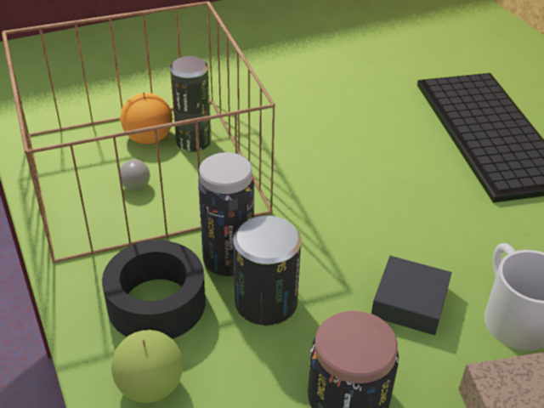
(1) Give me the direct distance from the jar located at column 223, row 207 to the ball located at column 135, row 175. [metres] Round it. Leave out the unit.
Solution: 0.22
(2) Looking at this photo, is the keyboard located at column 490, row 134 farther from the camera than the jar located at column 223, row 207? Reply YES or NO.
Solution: YES
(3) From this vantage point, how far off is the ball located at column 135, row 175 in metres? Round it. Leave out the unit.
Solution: 1.00
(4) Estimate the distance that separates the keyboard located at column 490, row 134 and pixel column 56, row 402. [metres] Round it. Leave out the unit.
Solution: 1.23
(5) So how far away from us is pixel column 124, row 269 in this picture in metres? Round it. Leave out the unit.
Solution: 0.86
